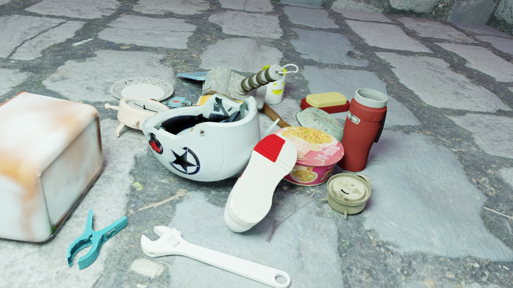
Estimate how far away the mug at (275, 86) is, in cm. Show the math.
Opposite edges: (270, 65), (272, 104)
Actual span across the line of sight ≈ 13.0 cm
Span in pixels = √((272 − 270)² + (104 − 65)²) = 39 px
Focal length ≈ 370 px
Distance = focal length × actual span / span in pixels = 370 × 13.0 / 39 = 123.3 cm
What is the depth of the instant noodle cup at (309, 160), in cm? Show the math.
Opposite edges: (274, 133), (343, 153)
Actual span across the line of sight ≈ 17.8 cm
Span in pixels = √((343 − 274)² + (153 − 133)²) = 72 px
Distance = focal length × actual span / span in pixels = 370 × 17.8 / 72 = 91.5 cm
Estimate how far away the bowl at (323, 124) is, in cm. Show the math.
Opposite edges: (296, 113), (343, 132)
Actual span across the line of sight ≈ 14.3 cm
Span in pixels = √((343 − 296)² + (132 − 113)²) = 51 px
Distance = focal length × actual span / span in pixels = 370 × 14.3 / 51 = 103.7 cm
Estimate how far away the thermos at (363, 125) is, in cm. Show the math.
Opposite edges: (373, 89), (350, 171)
Actual span across the line of sight ≈ 21.3 cm
Span in pixels = √((373 − 350)² + (171 − 89)²) = 85 px
Distance = focal length × actual span / span in pixels = 370 × 21.3 / 85 = 92.7 cm
